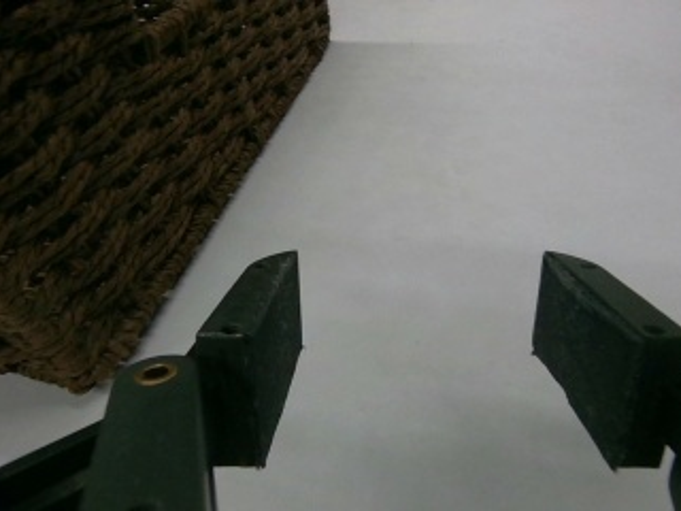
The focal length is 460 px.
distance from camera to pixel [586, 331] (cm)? Roughly 7.6 cm
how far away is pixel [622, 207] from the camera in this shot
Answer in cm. Roughly 16.8 cm
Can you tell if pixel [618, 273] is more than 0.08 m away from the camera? Yes
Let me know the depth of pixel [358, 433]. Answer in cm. Roughly 12.9 cm
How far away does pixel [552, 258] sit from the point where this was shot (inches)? Roughly 3.5 in
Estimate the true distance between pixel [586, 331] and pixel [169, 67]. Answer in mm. Roughly 153 mm
